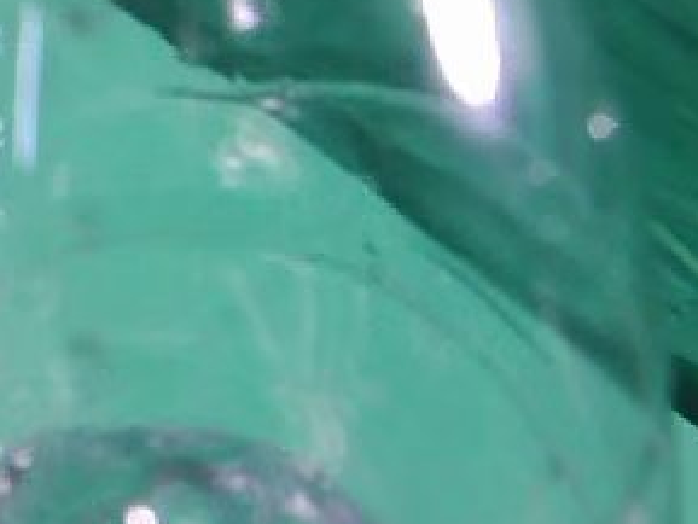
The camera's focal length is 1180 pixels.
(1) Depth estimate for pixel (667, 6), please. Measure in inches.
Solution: 17.7 in
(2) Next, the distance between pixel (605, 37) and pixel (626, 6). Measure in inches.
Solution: 0.6 in
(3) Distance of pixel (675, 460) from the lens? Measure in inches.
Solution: 18.0 in
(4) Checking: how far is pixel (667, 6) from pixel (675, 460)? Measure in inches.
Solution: 6.6 in
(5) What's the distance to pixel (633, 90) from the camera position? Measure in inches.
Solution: 18.5 in
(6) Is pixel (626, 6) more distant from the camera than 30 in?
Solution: Nope
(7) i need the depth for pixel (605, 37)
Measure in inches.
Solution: 18.3 in
